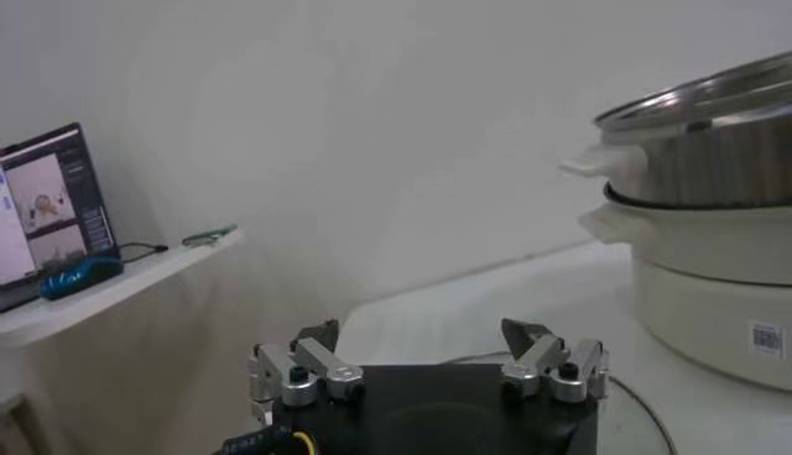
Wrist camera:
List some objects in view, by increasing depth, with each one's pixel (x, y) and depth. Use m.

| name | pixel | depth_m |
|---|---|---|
| white electric steamer pot | [698, 172] | 0.280 |
| white wall shelf | [38, 319] | 0.358 |
| blue computer mouse | [92, 271] | 0.480 |
| small green object | [210, 236] | 0.583 |
| laptop | [53, 215] | 0.709 |

